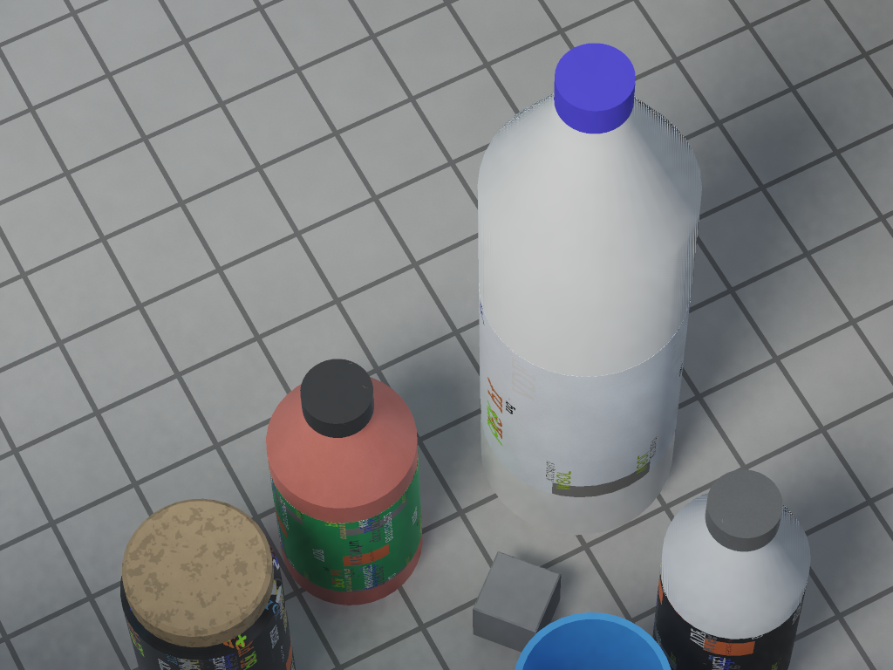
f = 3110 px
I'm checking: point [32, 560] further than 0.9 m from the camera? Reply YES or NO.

YES

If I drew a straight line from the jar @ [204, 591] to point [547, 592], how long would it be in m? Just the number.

0.2

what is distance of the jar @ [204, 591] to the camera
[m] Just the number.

1.2

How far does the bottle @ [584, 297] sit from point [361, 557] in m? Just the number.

0.2

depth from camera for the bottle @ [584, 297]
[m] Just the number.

1.2

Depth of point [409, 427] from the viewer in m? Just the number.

1.3

